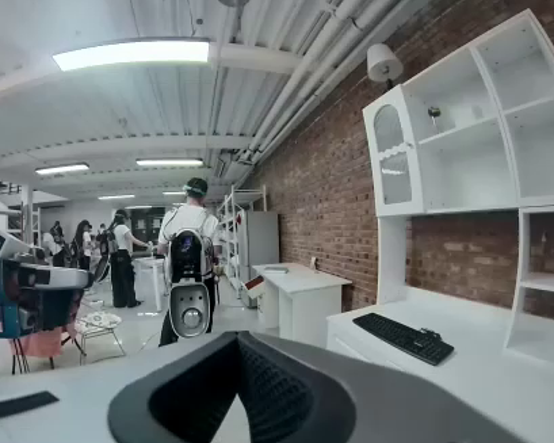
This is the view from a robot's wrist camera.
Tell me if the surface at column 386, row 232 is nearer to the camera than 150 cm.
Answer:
Yes.
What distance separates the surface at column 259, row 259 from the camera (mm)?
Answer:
3069 mm.
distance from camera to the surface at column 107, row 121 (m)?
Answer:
2.220 m.
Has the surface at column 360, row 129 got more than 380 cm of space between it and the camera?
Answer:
No.
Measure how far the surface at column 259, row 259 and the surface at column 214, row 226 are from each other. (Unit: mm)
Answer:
1594 mm.
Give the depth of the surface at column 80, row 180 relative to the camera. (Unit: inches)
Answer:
126.6 in.
